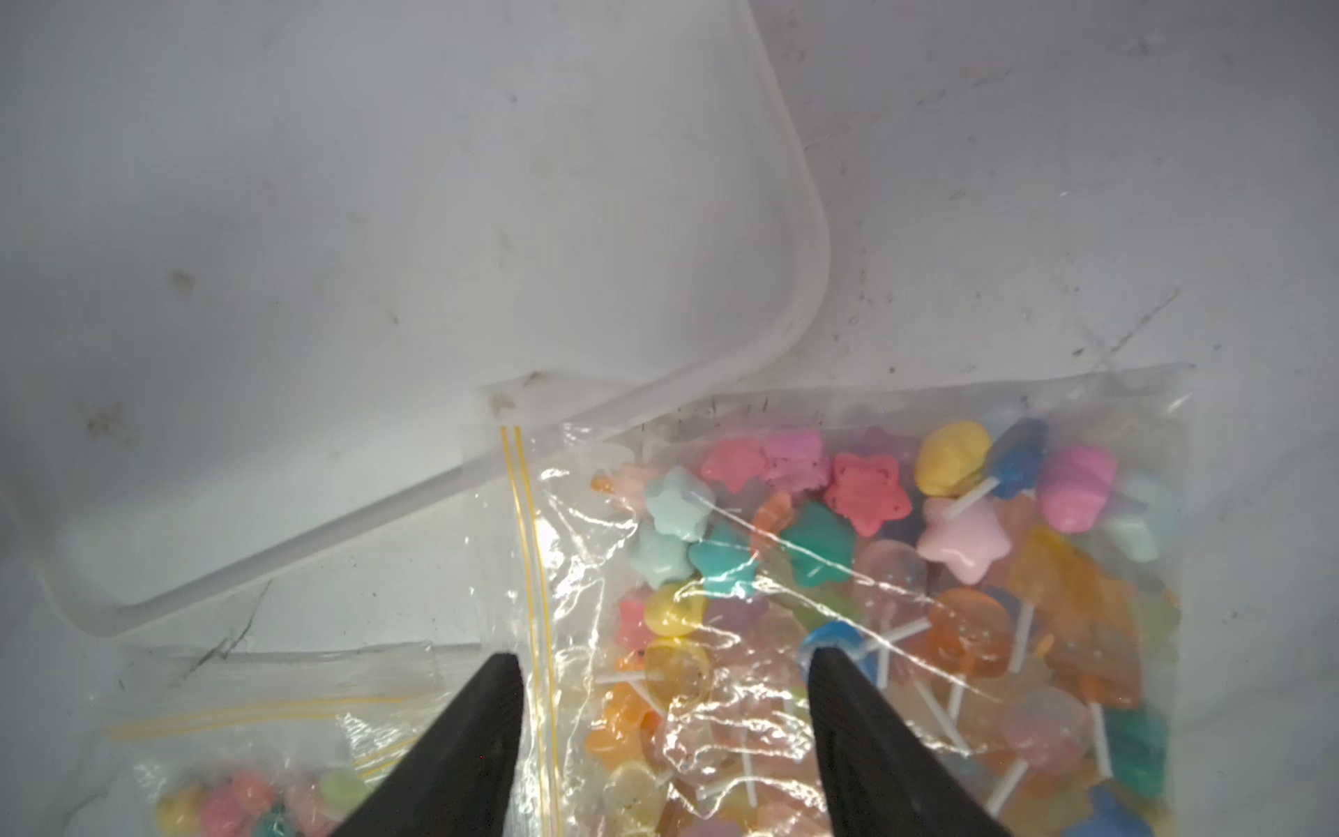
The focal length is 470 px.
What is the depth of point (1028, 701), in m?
0.143
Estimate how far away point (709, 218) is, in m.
0.155
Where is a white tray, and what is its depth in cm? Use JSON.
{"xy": [337, 213], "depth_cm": 18.1}
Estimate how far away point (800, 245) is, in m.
0.153
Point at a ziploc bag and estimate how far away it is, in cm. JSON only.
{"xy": [950, 533], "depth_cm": 14.1}
